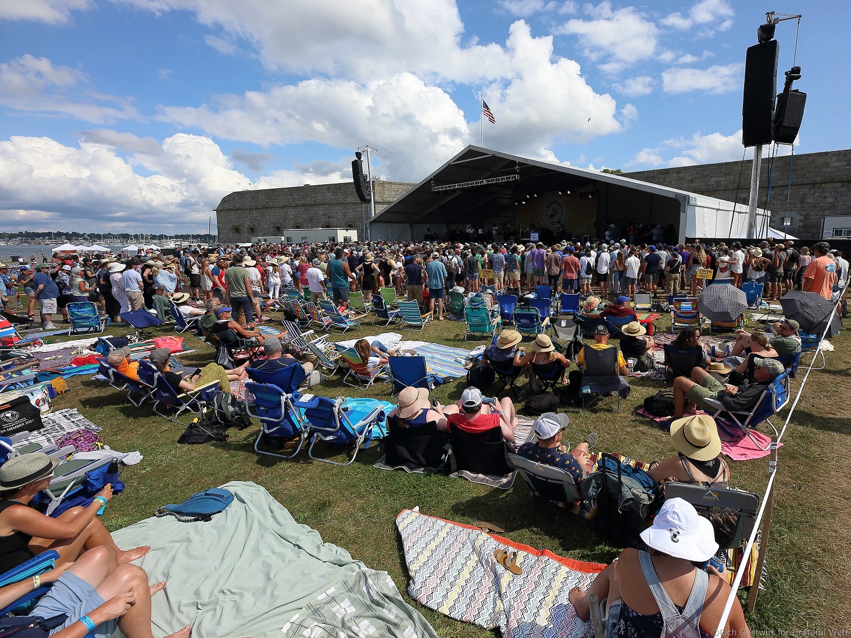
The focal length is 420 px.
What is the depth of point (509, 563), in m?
2.783
